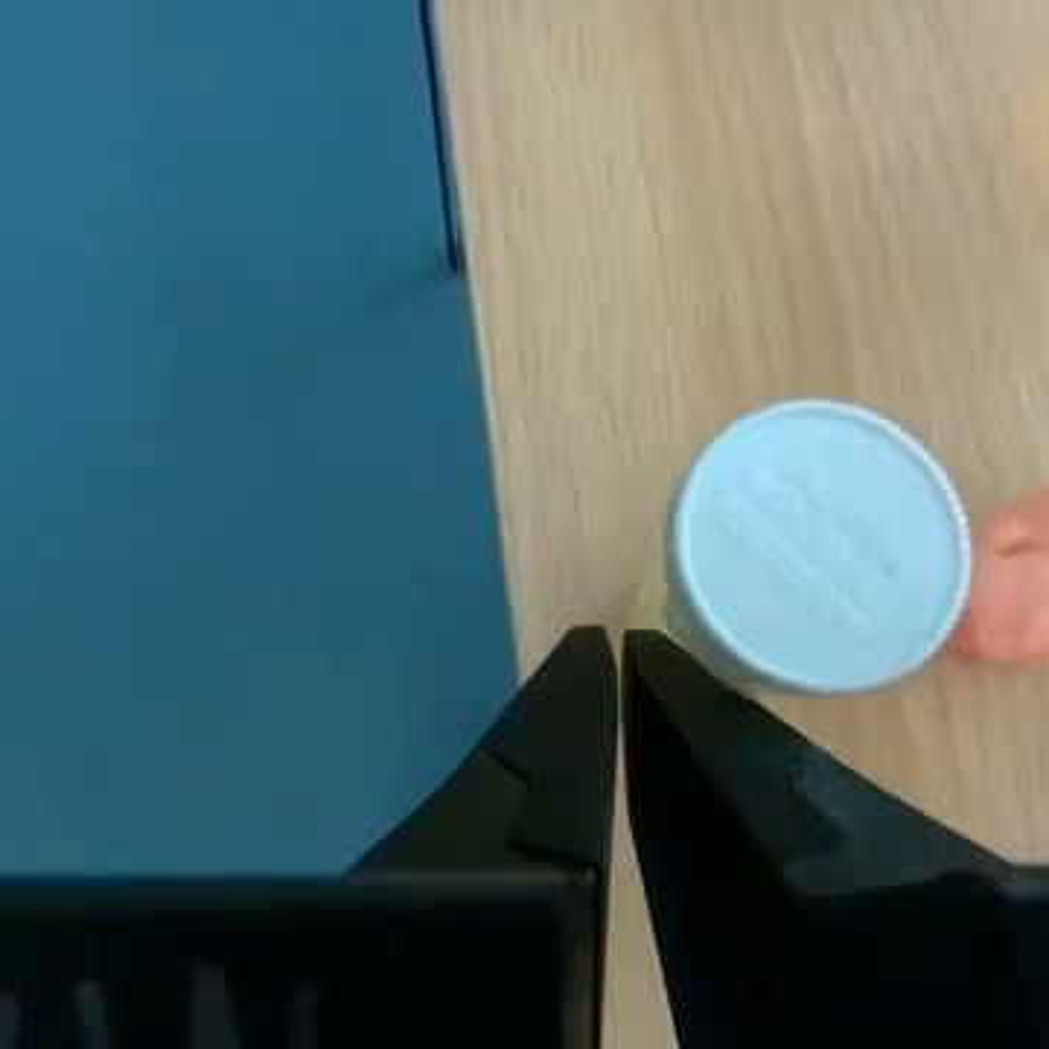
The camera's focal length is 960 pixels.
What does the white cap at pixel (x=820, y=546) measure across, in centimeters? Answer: roughly 2.7 cm
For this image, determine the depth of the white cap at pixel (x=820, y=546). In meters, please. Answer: Looks like 0.085 m.
